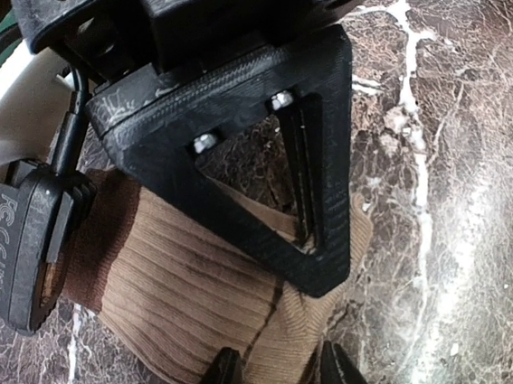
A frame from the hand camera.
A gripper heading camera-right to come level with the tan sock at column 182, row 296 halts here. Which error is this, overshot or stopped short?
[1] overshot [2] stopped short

1

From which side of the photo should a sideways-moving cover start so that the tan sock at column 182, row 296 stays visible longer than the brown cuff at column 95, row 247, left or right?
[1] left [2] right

1

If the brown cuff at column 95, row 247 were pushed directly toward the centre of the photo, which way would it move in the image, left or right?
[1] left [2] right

2

